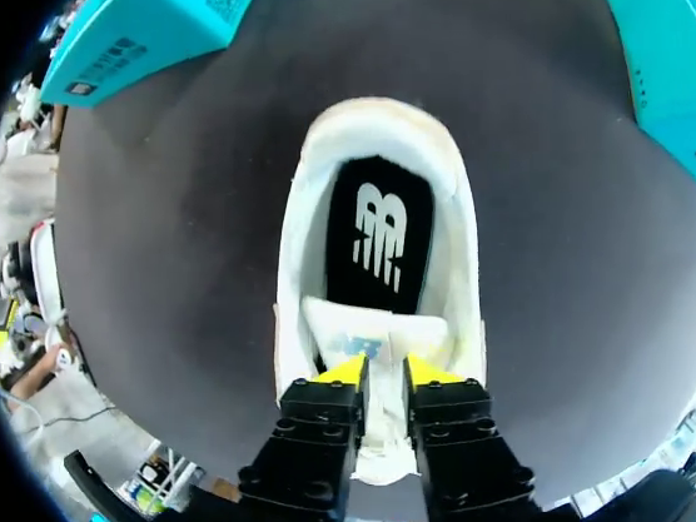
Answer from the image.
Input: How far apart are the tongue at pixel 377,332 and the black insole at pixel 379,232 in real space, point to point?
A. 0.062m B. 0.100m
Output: A. 0.062m
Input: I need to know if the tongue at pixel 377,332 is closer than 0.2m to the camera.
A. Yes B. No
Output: A. Yes
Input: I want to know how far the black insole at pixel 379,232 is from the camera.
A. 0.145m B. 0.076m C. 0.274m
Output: A. 0.145m
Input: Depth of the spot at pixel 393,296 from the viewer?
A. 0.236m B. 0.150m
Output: B. 0.150m
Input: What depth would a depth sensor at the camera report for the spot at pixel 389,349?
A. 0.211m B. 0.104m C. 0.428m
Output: B. 0.104m
